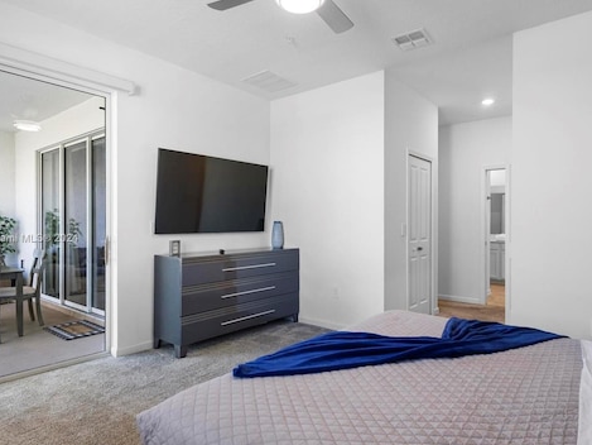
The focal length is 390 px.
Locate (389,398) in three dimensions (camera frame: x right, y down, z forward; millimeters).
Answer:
(329, 617, 1322)

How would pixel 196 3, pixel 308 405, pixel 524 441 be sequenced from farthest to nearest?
pixel 196 3, pixel 308 405, pixel 524 441

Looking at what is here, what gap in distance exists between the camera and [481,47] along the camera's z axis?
3.53m

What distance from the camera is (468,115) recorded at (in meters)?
5.73

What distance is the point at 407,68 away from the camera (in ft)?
13.3

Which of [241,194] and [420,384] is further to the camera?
[241,194]

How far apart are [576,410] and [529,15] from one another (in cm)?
297

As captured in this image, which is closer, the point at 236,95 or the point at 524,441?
the point at 524,441

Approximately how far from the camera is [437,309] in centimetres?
530

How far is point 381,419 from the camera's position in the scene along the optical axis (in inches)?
46.9

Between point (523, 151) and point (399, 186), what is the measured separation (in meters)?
1.43

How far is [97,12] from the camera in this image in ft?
10.3

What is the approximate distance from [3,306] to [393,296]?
140 inches

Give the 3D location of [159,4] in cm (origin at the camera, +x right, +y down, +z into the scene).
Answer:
(-99, -160, 302)

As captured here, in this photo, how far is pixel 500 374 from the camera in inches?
59.5

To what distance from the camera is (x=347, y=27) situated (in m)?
2.57

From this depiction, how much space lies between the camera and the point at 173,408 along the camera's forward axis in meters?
1.36

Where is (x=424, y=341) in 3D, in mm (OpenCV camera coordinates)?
(633, 585, 1850)

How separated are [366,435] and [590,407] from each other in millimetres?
751

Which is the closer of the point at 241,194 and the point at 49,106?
the point at 49,106

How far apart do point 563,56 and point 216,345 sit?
3.96m

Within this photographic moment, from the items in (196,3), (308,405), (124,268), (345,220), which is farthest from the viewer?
(345,220)

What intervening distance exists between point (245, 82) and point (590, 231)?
12.0 feet
